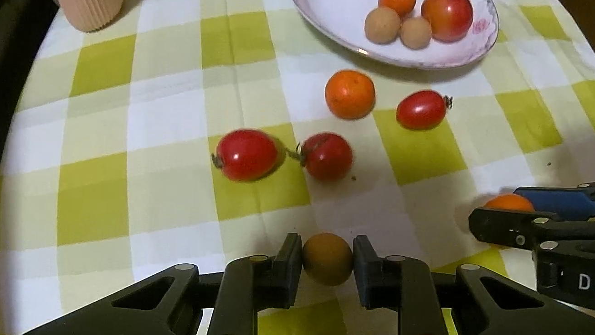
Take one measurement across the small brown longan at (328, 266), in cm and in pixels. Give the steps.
Actual span ≈ 2.3 cm
Edges: (328, 233), (328, 285)
Span in the image = 285 - 233 = 52 px
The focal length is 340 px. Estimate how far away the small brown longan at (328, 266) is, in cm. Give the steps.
Depth = focal length · actual span / span in the image = 340 · 2.3 / 52 = 15.0 cm
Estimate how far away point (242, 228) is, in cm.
18.6
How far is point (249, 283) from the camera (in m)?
0.088
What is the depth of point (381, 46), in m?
0.250
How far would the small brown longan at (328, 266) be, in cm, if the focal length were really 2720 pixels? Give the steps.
Depth = focal length · actual span / span in the image = 2720 · 2.3 / 52 = 120.3 cm
